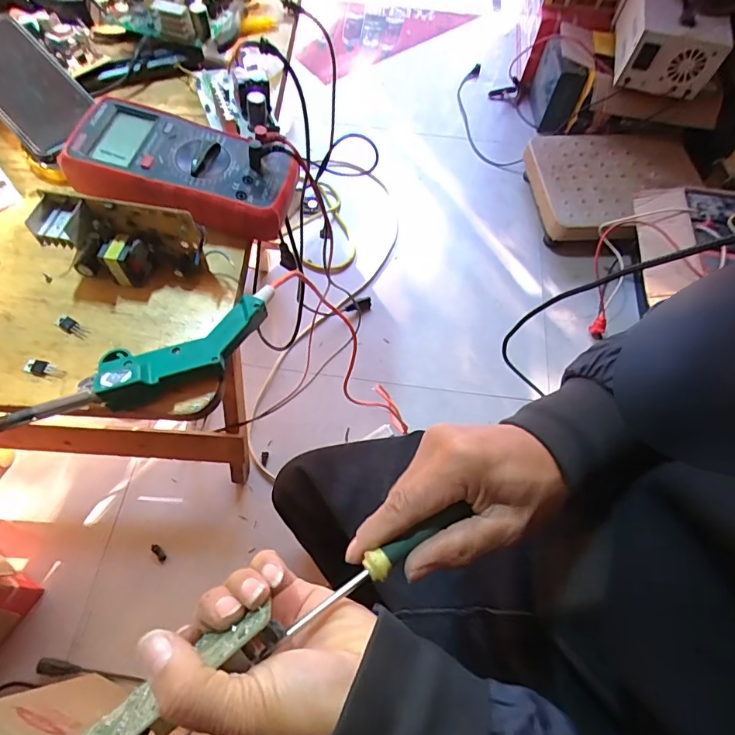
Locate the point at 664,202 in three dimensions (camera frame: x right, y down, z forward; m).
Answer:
(0.607, -0.336, 0.934)

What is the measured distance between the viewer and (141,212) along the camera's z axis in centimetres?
34.2

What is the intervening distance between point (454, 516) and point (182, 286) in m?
0.28

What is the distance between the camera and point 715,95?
3.526 feet

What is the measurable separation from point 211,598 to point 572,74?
4.607ft

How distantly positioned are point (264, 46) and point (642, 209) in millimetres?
810

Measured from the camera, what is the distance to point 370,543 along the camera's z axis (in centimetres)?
27.3

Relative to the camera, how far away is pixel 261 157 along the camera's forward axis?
1.305 feet

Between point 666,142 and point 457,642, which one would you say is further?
point 666,142

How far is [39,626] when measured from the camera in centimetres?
73.2

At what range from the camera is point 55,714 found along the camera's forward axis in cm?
51.7

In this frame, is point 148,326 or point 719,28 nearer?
point 148,326

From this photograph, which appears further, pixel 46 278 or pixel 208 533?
pixel 208 533

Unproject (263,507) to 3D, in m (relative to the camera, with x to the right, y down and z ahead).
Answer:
(-0.188, 0.255, 0.833)

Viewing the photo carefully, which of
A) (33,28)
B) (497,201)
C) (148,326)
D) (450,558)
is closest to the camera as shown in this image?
(450,558)

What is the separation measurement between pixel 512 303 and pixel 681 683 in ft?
2.96

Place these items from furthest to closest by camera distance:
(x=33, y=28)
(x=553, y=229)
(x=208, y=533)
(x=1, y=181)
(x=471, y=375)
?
(x=553, y=229) → (x=471, y=375) → (x=208, y=533) → (x=33, y=28) → (x=1, y=181)

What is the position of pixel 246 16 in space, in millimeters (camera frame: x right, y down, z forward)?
(-138, -399, 520)

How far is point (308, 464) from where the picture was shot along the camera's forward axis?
60.5 centimetres

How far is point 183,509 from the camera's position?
82.5cm

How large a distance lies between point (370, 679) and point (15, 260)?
1.361 ft

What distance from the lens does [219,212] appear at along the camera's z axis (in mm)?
383

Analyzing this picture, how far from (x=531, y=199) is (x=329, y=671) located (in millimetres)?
1219
